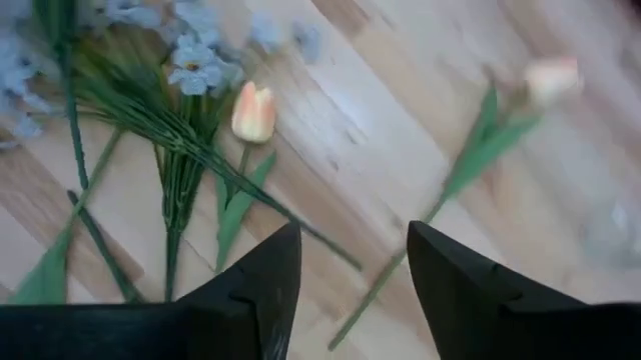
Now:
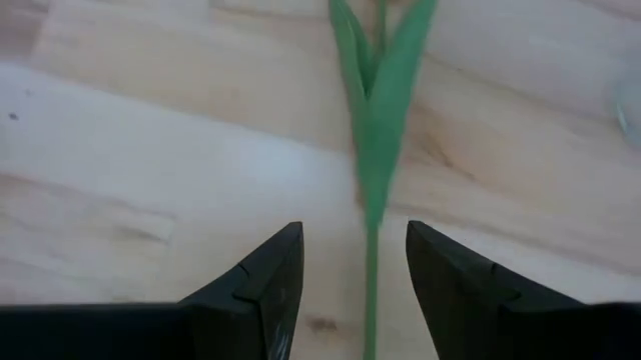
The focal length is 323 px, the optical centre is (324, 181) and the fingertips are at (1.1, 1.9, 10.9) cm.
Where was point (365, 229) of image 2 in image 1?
[438, 198]
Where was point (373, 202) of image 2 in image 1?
[449, 189]
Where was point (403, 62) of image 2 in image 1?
[504, 140]
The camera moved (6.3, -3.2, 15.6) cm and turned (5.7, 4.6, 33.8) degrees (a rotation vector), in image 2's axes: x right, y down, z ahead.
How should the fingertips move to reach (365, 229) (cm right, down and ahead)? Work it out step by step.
Same point in image 1: (438, 198)
Lens distortion: small
With the camera's turn undone = (438, 198) rotated by (-5.7, -4.6, -33.8) degrees = (411, 170)
Shift in y = 170 - 229 = -59 px
Pixels from centre = 170 - 181 = -11 px
Depth = (focal length * move down - pixels from centre * move ahead) / shift = (323 * (-3.2) - (-11) * 15.6) / (-59) = (-1033.6 - (-171.6)) / (-59) = -862 / (-59) = 14.6 cm
Right of the camera = (x - centre x) * depth / focal length = (365 - 324) * 14.6 / 323 = 1.9 cm
Down from the camera = (y - centre y) * depth / focal length = (229 - 181) * 14.6 / 323 = 2.2 cm
Offset = (right, down, depth) - fingertips = (1.9, 2.2, 14.6) - (1.1, 1.9, 10.9) = (0.8, 0.3, 3.7) cm
If I closed now, would that point be between the fingertips? no
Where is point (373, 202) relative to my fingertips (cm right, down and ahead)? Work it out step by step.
Same point in image 1: (449, 189)
Lens distortion: small
With the camera's turn undone = (449, 189) rotated by (-5.7, -4.6, -33.8) degrees = (414, 157)
Shift in y = 157 - 202 = -45 px
Pixels from centre = 157 - 181 = -24 px
Depth = (focal length * move down - pixels from centre * move ahead) / shift = (323 * (-3.2) - (-24) * 15.6) / (-45) = (-1033.6 - (-374.4)) / (-45) = -659.2 / (-45) = 14.6 cm
Right of the camera = (x - centre x) * depth / focal length = (373 - 324) * 14.6 / 323 = 2.2 cm
Down from the camera = (y - centre y) * depth / focal length = (202 - 181) * 14.6 / 323 = 0.9 cm
Offset = (right, down, depth) - fingertips = (2.2, 0.9, 14.6) - (1.1, 1.9, 10.9) = (1.1, -1.0, 3.7) cm
If I closed now, would that point be between the fingertips? no
